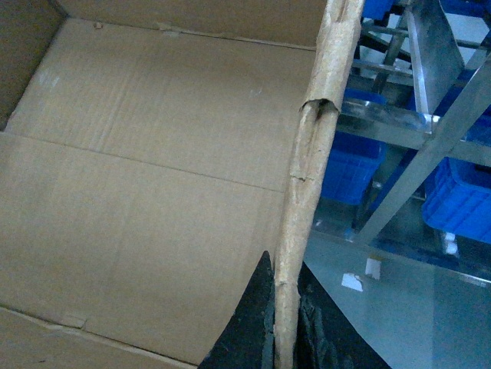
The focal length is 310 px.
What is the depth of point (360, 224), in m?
0.774
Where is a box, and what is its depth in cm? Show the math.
Pixel: (153, 154)
Edges: (107, 339), (169, 32)
Size in the image = sqrt((169 - 107)**2 + (339 - 32)**2) = 313 px
Actual size ~ 29.6 cm
Depth = focal length * actual size / size in the image = 310 * 29.6 / 313 = 29.3 cm
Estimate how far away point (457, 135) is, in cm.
41.0
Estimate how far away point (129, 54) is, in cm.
32.0
